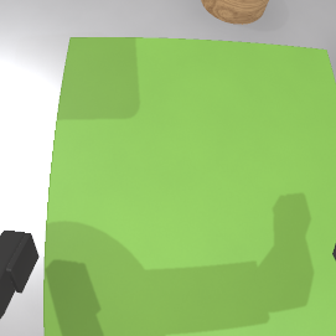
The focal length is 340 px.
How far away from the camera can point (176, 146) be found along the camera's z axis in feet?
0.462

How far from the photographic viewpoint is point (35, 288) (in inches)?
7.23

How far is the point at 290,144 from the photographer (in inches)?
5.67

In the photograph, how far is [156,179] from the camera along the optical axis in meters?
0.137

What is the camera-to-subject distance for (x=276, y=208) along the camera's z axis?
0.444ft

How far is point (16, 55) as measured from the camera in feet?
0.745

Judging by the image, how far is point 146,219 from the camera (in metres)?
0.132

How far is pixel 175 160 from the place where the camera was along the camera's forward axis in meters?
0.139
